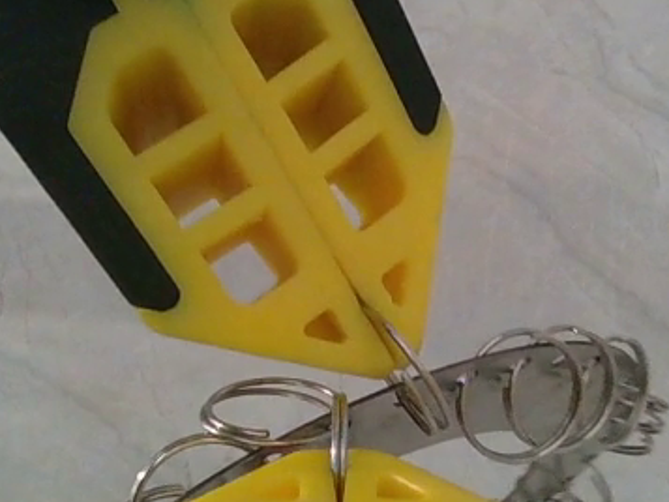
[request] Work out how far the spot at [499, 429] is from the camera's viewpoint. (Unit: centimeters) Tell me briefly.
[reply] The range from the camera to the spot at [499, 429] is 11.8 cm.
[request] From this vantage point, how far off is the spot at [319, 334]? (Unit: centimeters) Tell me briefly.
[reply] The distance from the camera to the spot at [319, 334] is 10.2 cm.
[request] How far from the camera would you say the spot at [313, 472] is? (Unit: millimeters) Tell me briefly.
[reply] The estimated depth of the spot at [313, 472] from the camera is 85 mm.
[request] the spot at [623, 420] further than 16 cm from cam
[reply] No
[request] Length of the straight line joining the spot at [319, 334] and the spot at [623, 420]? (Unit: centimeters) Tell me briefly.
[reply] Straight-line distance, the spot at [319, 334] to the spot at [623, 420]: 5.6 cm.
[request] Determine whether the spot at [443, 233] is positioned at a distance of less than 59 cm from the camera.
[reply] Yes
